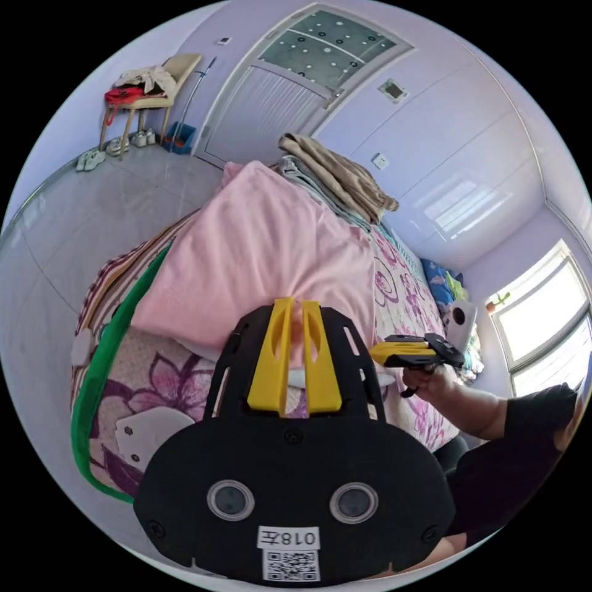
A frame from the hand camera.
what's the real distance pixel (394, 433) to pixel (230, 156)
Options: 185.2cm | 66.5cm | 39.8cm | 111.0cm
185.2cm
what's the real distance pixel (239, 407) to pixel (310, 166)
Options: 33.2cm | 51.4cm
51.4cm
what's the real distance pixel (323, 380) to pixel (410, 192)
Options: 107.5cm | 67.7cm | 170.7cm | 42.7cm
170.7cm
